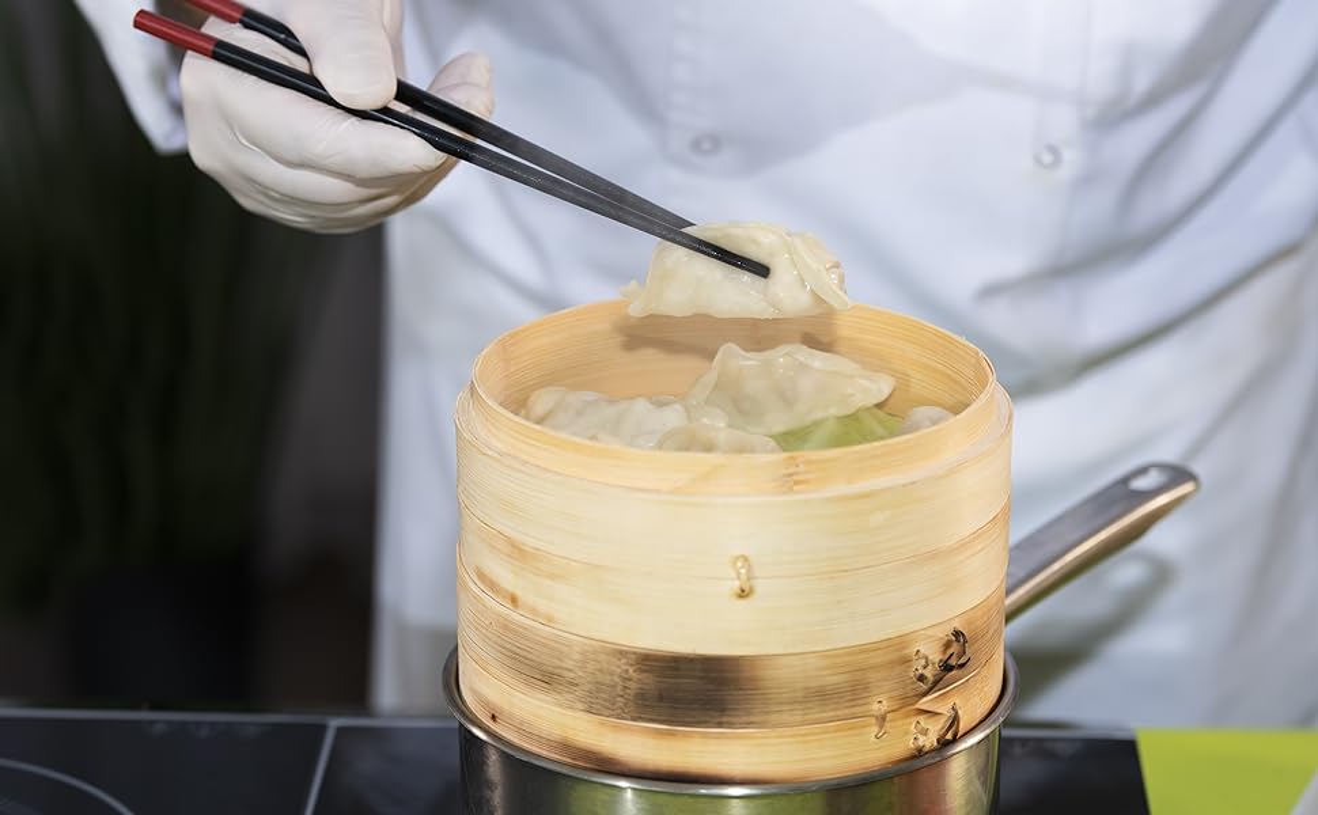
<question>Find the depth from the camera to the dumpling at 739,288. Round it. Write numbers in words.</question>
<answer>seventy-nine centimetres</answer>
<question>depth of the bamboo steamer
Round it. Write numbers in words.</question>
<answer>sixty-six centimetres</answer>
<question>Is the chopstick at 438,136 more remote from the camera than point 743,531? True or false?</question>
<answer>true</answer>
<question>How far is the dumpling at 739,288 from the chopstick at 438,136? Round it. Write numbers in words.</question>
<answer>twelve centimetres</answer>
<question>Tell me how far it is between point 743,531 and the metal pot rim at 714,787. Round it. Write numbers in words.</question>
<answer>eight centimetres</answer>
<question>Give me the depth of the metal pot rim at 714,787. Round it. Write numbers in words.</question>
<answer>sixty-eight centimetres</answer>
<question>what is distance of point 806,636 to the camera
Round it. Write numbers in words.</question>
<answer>sixty-seven centimetres</answer>
